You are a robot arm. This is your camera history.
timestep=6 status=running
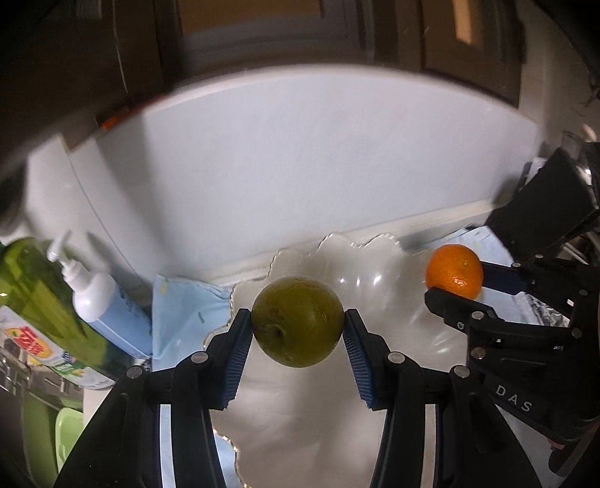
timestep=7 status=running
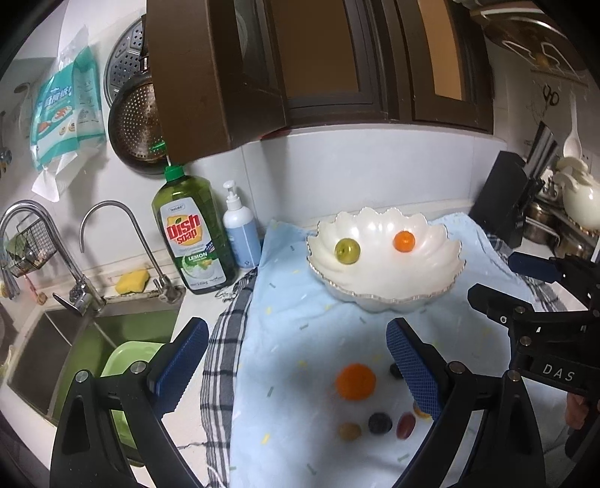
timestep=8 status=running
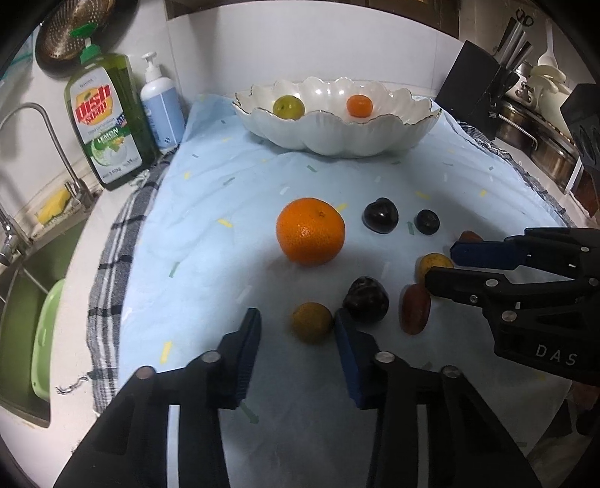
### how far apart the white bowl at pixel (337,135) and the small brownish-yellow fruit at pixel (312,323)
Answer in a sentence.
The distance from the white bowl at pixel (337,135) to the small brownish-yellow fruit at pixel (312,323) is 0.168 meters.

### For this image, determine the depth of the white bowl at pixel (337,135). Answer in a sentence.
The estimated depth of the white bowl at pixel (337,135) from the camera is 0.193 meters.

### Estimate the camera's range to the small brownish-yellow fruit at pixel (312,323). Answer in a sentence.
Measured from the camera, the small brownish-yellow fruit at pixel (312,323) is 0.115 meters away.

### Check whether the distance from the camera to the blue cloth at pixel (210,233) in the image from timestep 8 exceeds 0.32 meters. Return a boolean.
false

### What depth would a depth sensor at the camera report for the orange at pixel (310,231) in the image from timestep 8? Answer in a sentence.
The camera sees the orange at pixel (310,231) in the image from timestep 8 at a depth of 0.135 meters.

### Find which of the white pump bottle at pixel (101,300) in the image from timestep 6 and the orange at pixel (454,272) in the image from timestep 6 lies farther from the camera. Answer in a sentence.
Between the white pump bottle at pixel (101,300) in the image from timestep 6 and the orange at pixel (454,272) in the image from timestep 6, the object deeper in the scene is the white pump bottle.

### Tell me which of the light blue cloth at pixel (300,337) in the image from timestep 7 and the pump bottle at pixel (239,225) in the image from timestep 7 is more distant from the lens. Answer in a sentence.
Checking the light blue cloth at pixel (300,337) in the image from timestep 7 against the pump bottle at pixel (239,225) in the image from timestep 7, the farther from the camera turns out to be the pump bottle.

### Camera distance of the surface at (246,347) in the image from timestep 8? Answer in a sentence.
The distance from the camera to the surface at (246,347) in the image from timestep 8 is 0.090 meters.

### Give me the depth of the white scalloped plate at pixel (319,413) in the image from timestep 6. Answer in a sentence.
The camera depth at the white scalloped plate at pixel (319,413) in the image from timestep 6 is 0.184 meters.

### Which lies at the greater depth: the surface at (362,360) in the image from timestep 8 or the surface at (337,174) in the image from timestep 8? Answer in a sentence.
For the surface at (362,360) in the image from timestep 8 versus the surface at (337,174) in the image from timestep 8, the deeper object is the surface at (337,174) in the image from timestep 8.

